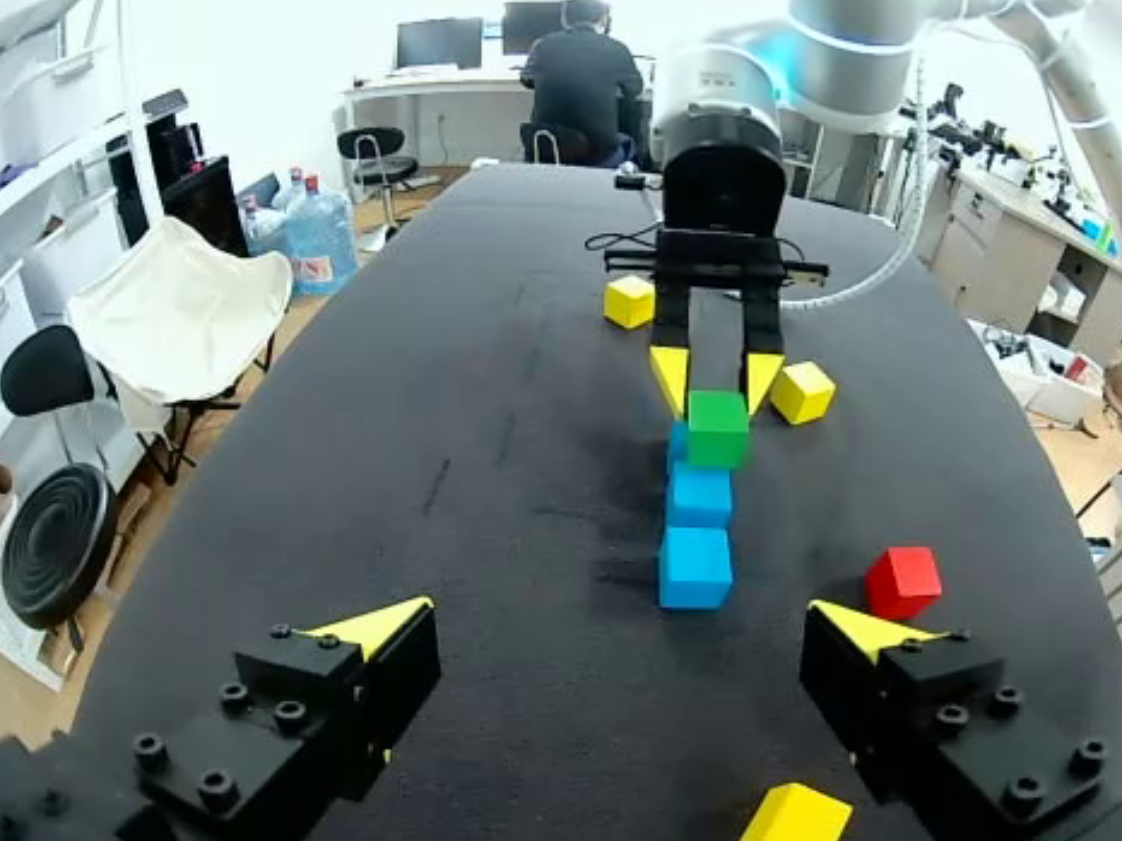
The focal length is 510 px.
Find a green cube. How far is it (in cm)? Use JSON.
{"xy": [721, 418], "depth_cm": 25.6}
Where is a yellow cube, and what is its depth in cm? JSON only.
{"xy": [800, 393], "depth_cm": 32.8}
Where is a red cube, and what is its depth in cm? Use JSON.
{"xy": [901, 579], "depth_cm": 22.4}
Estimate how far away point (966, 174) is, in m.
1.559
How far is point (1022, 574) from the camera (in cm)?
25.9
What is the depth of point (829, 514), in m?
0.290
